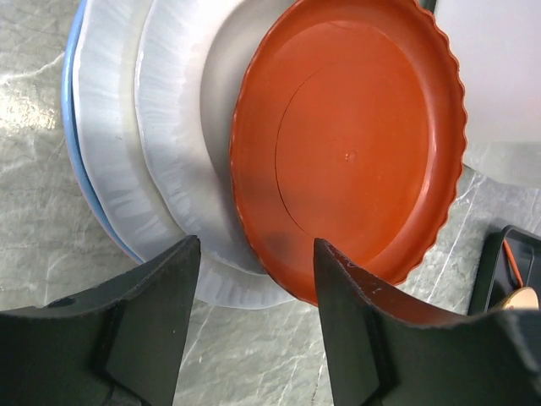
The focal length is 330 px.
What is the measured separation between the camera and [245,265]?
16.9 centimetres

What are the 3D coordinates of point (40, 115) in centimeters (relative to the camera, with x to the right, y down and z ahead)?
(-10.9, -4.3, 15.7)

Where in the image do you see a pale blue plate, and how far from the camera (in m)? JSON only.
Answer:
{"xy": [72, 127], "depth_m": 0.124}

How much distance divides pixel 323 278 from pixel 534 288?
0.653m

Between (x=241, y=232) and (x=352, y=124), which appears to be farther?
(x=352, y=124)

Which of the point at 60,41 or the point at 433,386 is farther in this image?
the point at 60,41

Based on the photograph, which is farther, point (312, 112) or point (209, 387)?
point (209, 387)

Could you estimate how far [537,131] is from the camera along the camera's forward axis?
219mm

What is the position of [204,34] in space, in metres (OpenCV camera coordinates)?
(-0.026, -0.070, 0.135)

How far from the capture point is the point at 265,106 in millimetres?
160

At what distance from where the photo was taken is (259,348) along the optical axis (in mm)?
253

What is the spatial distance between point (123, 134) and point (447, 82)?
19.0cm

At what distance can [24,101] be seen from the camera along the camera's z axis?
15.3 cm

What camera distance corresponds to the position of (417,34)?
0.615 ft

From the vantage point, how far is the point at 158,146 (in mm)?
132

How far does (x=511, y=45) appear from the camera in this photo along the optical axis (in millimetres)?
225

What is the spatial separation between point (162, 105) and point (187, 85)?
1.3 centimetres

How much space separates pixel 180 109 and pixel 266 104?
0.044 metres
